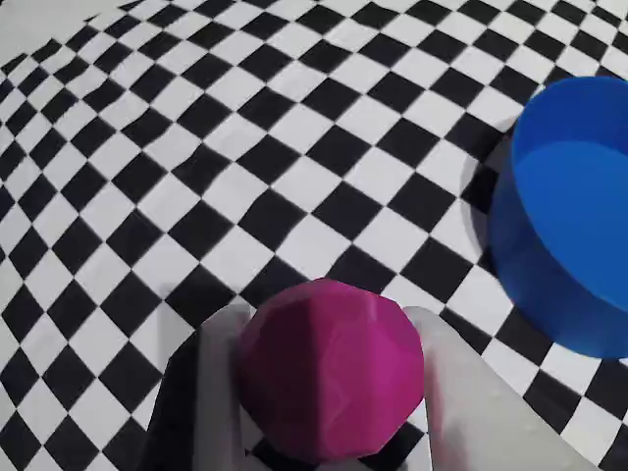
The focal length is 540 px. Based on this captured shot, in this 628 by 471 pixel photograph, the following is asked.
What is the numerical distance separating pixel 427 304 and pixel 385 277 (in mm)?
18

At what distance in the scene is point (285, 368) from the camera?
0.087 meters

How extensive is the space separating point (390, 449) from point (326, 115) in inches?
5.43

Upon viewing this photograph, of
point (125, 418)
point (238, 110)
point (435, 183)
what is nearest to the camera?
point (125, 418)

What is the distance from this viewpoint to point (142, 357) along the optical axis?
0.578 feet

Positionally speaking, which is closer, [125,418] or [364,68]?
[125,418]

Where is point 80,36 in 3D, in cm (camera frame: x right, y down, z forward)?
(-16.6, -11.9, 26.8)

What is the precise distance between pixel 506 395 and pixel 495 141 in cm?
15.5

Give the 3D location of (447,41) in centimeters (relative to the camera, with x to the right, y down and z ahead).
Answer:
(4.7, -9.3, 24.6)

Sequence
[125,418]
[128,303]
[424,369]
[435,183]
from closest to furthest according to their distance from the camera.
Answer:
[424,369], [125,418], [128,303], [435,183]

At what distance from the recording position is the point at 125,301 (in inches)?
7.34

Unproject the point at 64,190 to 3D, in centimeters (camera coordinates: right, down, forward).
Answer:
(-13.2, -1.9, 21.2)

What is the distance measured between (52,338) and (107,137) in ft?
0.321

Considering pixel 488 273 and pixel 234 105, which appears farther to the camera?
pixel 234 105

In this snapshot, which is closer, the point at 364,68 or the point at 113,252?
the point at 113,252

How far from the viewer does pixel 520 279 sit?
0.560 feet

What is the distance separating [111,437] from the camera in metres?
0.161

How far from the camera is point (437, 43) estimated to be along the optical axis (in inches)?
9.66

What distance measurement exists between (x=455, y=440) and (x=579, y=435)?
0.110 m

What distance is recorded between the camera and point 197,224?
0.202 m

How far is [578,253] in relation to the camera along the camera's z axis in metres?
0.191

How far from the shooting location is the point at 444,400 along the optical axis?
84 mm

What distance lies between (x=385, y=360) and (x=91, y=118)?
8.42 inches
